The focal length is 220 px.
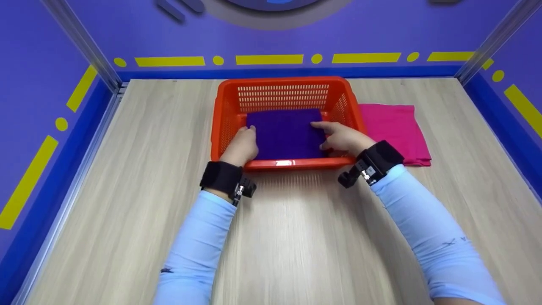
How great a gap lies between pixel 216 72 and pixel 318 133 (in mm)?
425

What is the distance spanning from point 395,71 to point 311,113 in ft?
1.33

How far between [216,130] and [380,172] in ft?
1.14

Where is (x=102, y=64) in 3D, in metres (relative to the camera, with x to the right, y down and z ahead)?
(-0.524, -0.268, 0.710)

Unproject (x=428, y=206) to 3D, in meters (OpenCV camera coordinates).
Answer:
(0.255, 0.093, 0.357)

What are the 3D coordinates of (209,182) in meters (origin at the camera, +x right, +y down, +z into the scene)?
(-0.103, 0.061, 0.399)

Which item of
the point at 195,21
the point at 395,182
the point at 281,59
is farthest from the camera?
the point at 281,59

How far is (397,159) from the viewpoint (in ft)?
1.31

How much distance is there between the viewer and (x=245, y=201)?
0.53 m

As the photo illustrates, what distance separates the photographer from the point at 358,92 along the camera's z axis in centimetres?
73.4

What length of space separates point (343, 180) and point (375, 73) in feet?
1.68

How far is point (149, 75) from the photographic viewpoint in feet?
2.50

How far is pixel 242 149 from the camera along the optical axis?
437mm

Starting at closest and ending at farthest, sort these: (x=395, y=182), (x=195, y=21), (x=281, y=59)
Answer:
(x=395, y=182)
(x=195, y=21)
(x=281, y=59)

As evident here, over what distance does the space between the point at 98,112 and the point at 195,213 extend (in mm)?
615

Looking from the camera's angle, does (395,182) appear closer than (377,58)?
Yes

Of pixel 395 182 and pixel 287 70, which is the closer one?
pixel 395 182

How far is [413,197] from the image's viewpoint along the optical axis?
367 millimetres

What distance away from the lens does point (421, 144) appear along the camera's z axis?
23.18 inches

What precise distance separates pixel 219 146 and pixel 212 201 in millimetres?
147

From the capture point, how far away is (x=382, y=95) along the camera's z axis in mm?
722

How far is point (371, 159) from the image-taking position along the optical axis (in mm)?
410
